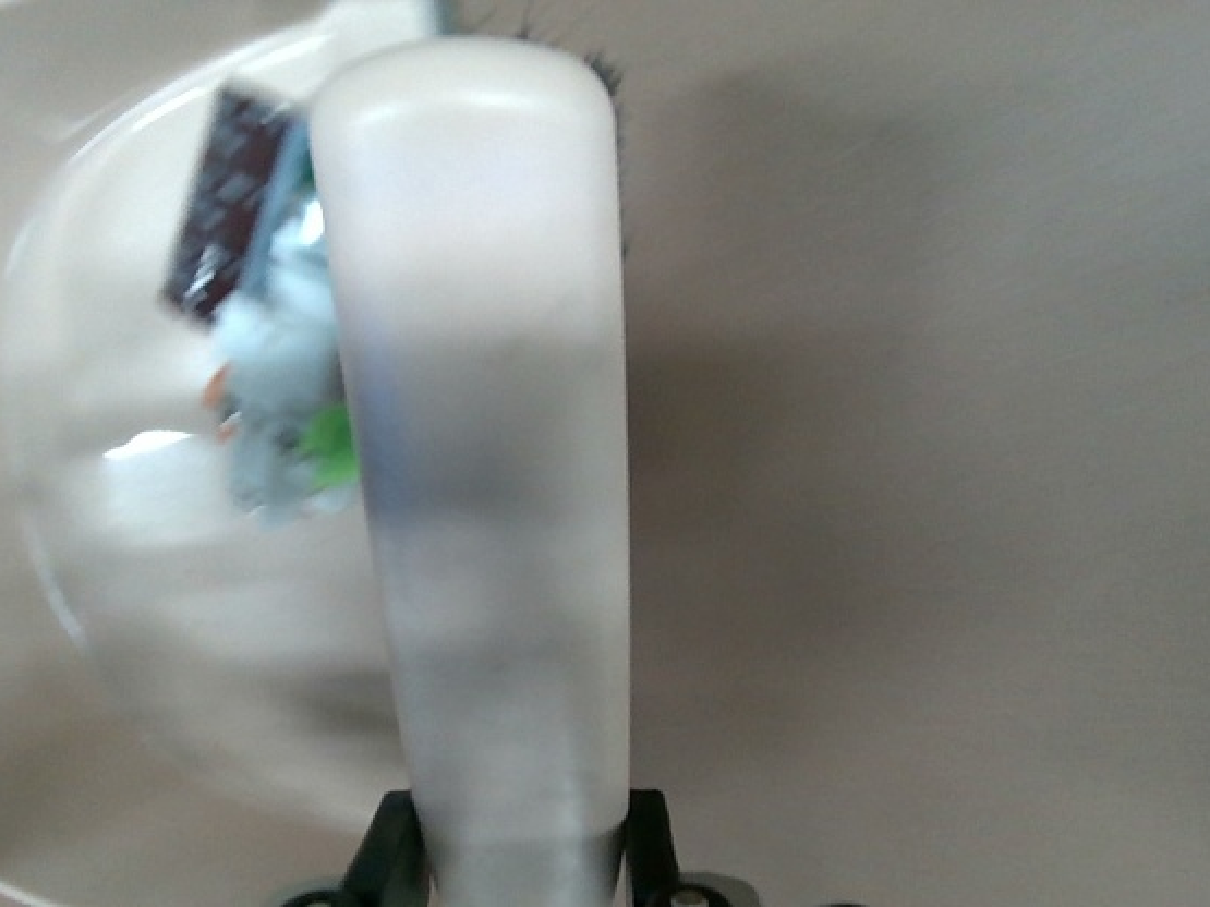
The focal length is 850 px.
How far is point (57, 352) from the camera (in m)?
0.252
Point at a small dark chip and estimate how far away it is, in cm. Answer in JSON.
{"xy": [227, 197], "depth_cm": 20.9}
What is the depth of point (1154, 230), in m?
0.158
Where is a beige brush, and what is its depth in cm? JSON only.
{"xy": [487, 434], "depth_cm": 10.6}
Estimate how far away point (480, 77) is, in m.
0.094
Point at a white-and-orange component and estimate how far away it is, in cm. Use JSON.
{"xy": [293, 426], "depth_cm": 22.1}
